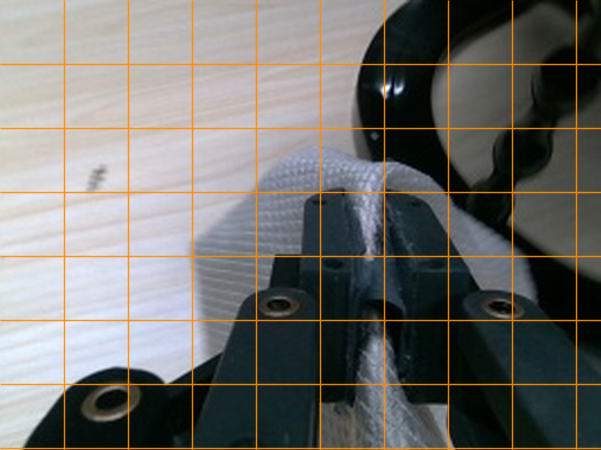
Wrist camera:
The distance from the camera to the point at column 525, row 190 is 231 mm.
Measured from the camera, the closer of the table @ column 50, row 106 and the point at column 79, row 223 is the point at column 79, row 223.
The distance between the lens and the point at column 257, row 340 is 66 mm.
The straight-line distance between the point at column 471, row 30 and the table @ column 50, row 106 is 236 mm.
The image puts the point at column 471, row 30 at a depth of 278 mm.
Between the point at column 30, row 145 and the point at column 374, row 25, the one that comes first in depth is the point at column 30, row 145.
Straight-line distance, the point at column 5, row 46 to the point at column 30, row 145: 79 mm.
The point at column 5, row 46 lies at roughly 276 mm from the camera.
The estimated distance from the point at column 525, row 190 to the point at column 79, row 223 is 207 mm.
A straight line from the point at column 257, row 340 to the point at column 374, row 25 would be 268 mm long.
